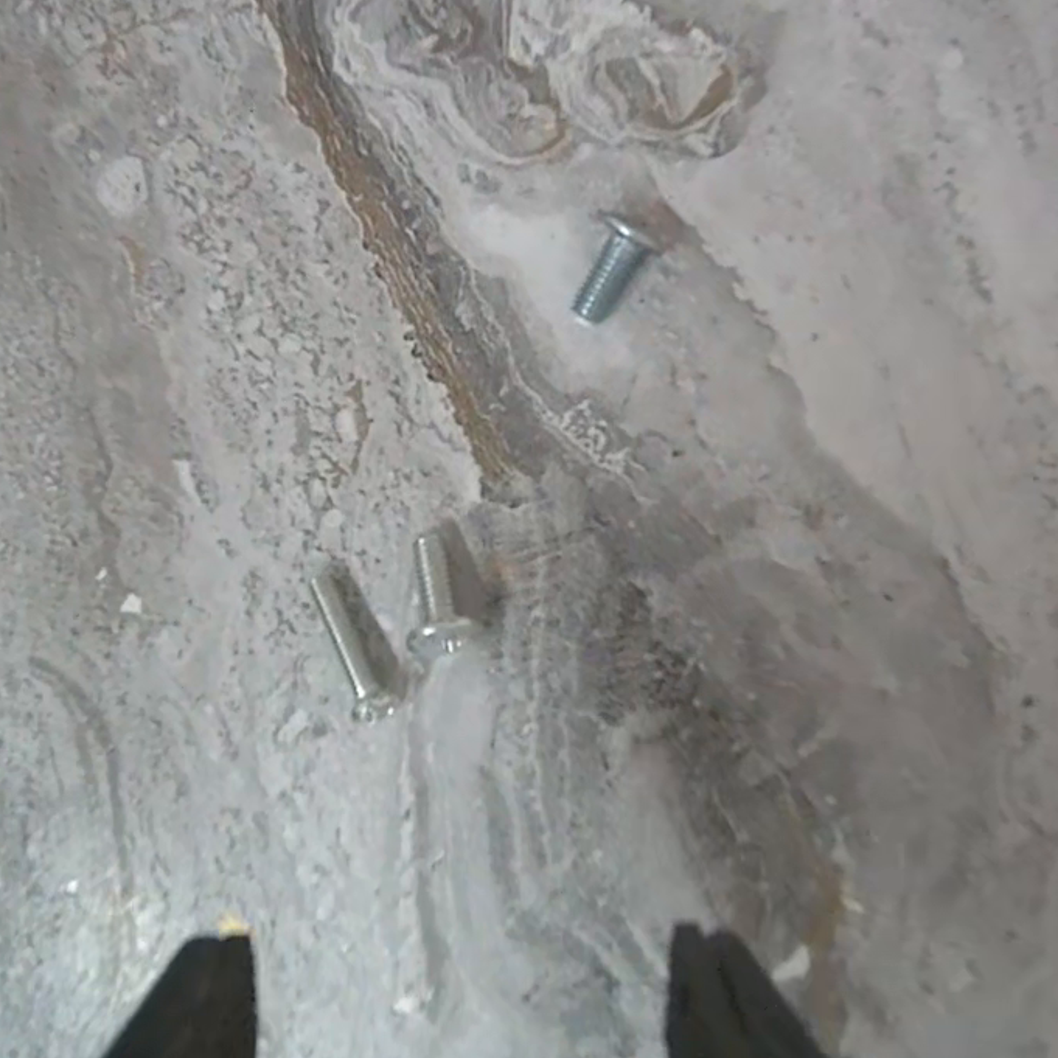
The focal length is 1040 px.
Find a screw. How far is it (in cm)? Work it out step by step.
Position in the image: (359, 643)
Opposite edges: (325, 564), (386, 705)
Apparent size = sqrt((386 - 325)^2 + (705 - 564)^2) = 154 px
Real size: about 2.2 cm
Depth = focal length * real size / apparent size = 1040 * 2.2 / 154 = 14.9 cm
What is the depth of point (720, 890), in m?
0.144
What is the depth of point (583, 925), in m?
0.147
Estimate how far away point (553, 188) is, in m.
0.171
